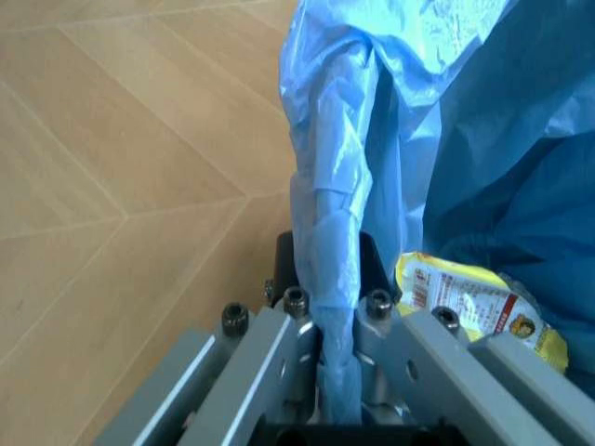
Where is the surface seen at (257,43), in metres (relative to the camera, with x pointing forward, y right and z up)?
(0.644, -0.077, 0.296)

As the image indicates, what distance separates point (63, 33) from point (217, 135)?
421 millimetres

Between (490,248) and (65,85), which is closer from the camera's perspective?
(490,248)

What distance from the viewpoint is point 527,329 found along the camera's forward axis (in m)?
0.182

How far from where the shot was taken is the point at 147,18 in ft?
2.204

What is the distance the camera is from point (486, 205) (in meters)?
0.197

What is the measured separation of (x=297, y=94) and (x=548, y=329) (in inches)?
7.50

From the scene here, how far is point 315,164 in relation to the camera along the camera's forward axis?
0.088 m

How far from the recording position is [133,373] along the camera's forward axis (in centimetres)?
40.7

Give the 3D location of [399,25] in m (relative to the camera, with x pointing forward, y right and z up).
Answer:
(0.082, 0.029, 0.041)

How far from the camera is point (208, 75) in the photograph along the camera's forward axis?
0.608 meters

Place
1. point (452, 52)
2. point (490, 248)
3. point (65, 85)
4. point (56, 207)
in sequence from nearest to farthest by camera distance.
1. point (452, 52)
2. point (490, 248)
3. point (56, 207)
4. point (65, 85)

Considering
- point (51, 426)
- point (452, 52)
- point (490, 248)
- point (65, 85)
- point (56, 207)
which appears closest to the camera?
point (452, 52)

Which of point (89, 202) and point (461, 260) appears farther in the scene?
point (89, 202)

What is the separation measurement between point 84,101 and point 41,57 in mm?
155

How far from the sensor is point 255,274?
0.458 m

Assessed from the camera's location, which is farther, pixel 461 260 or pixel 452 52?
pixel 461 260

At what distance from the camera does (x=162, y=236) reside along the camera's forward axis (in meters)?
0.480

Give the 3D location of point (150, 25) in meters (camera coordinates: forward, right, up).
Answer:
(0.663, -0.320, 0.336)

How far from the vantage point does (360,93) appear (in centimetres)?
8.5

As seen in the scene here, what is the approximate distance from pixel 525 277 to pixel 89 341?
50.4 cm

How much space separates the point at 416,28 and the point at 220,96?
21.91 inches
